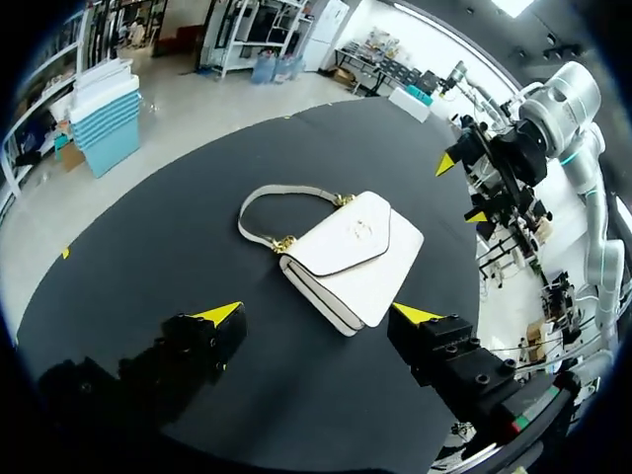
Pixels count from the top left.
Q1. Depth difference? the spot at pixel [376, 150] vs. the spot at pixel [353, 341]. Answer in centimetres. Just the number.
A1. 32.5

Q2. If you measured from the camera, would the spot at pixel [176, 118] or the spot at pixel [304, 287] be closer?
A2. spot at pixel [304, 287]

Q3. Need the farther of the spot at pixel [281, 64] and the spot at pixel [349, 286] from the camera.
A3. spot at pixel [281, 64]

Q4. What's the camera depth reading for the spot at pixel [313, 90]? Answer in centimetres. Just the number.
A4. 301.7

